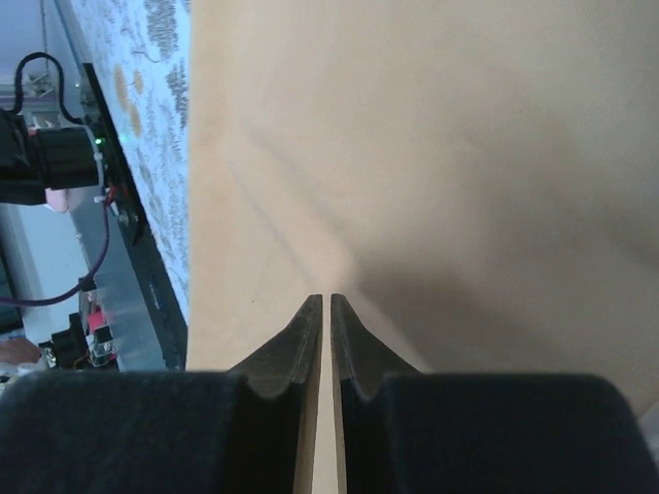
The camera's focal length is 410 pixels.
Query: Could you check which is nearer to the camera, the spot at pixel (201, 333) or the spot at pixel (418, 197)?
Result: In the comparison between the spot at pixel (201, 333) and the spot at pixel (418, 197), the closer to the camera is the spot at pixel (418, 197).
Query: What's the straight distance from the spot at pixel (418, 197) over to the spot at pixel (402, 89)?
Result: The distance separating the spot at pixel (418, 197) and the spot at pixel (402, 89) is roughly 33 millimeters.
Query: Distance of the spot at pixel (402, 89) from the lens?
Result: From the lens, the spot at pixel (402, 89) is about 124 millimeters away.
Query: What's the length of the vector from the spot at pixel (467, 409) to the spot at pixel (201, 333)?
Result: The spot at pixel (201, 333) lies at a distance from the spot at pixel (467, 409) of about 286 millimeters.
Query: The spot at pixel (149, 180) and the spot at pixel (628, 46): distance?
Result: The spot at pixel (628, 46) lies at a distance from the spot at pixel (149, 180) of about 343 millimeters.
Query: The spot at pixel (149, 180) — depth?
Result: The spot at pixel (149, 180) sits 347 millimeters from the camera.
